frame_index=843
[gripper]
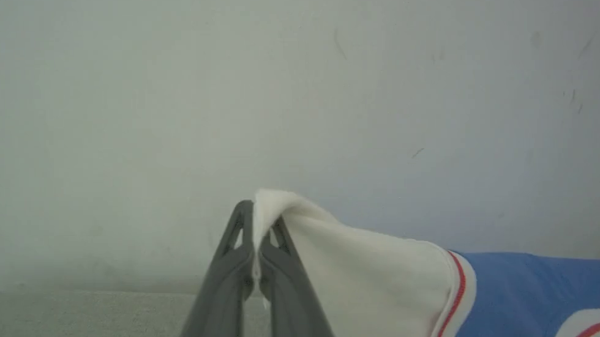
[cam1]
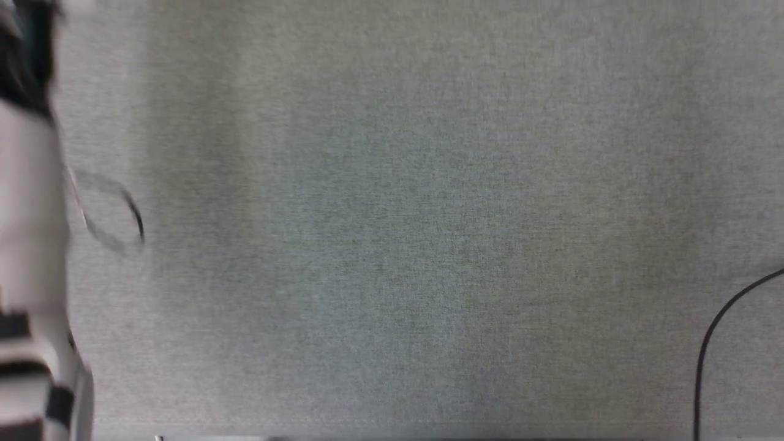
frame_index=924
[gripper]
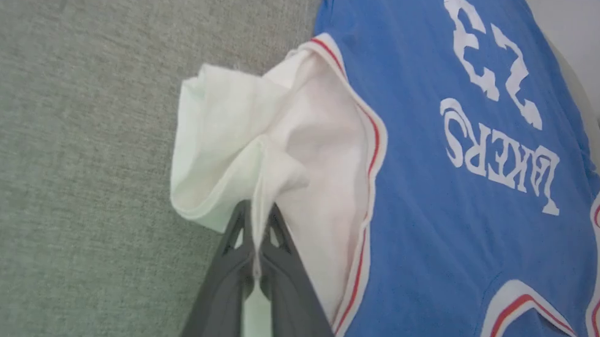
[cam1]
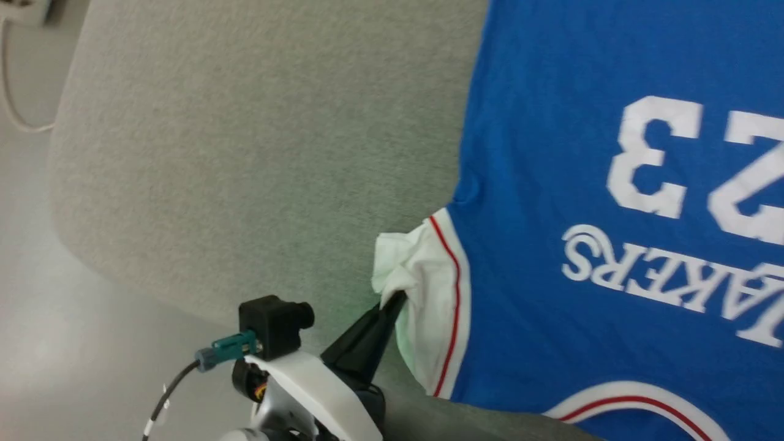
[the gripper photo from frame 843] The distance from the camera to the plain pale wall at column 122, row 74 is 11.5 inches.
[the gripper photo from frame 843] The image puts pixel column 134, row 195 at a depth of 14.4 inches.
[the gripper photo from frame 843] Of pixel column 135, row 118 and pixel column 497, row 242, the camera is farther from pixel column 497, row 242.
